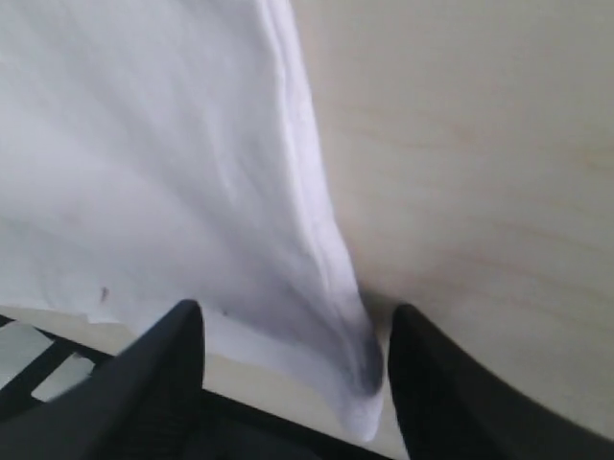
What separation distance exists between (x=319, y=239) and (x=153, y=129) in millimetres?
52

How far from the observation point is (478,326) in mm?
115

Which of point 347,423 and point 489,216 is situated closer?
point 489,216

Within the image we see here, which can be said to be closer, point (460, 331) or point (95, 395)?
point (95, 395)

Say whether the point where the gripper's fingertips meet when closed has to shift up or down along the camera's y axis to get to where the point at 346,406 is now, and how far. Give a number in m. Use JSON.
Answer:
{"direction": "down", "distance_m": 0.031}

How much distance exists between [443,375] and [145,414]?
0.05 metres

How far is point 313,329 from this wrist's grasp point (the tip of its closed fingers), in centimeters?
2.0

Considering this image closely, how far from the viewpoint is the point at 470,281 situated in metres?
0.11

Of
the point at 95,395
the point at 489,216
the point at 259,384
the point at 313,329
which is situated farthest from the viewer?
the point at 259,384

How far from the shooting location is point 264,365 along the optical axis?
0.16m

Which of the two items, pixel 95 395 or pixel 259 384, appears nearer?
pixel 95 395

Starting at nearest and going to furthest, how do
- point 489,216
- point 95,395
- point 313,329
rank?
point 95,395 → point 489,216 → point 313,329

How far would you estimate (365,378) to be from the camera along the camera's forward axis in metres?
0.14

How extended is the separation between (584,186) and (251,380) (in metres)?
0.13

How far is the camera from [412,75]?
0.09 meters

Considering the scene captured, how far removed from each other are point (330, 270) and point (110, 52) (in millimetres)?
77

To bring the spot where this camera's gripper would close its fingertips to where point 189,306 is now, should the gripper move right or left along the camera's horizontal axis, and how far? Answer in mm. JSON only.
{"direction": "left", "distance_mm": 26}

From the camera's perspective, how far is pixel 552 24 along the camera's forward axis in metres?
0.08

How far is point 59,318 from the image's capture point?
22.3 centimetres

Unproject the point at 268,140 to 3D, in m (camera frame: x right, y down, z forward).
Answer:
(-0.009, -0.016, 0.108)

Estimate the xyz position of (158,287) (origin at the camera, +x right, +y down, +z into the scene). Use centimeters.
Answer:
(-5.1, 2.7, 16.5)

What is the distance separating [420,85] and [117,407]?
75 millimetres

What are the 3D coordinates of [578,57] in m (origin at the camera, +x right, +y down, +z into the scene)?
(0.044, -0.025, 0.077)

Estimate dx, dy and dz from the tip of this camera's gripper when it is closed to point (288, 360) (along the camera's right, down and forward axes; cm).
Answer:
(-0.5, 1.8, 3.6)

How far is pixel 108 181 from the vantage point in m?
0.14

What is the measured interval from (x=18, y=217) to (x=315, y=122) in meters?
0.14

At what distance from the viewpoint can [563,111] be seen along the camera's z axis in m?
0.08
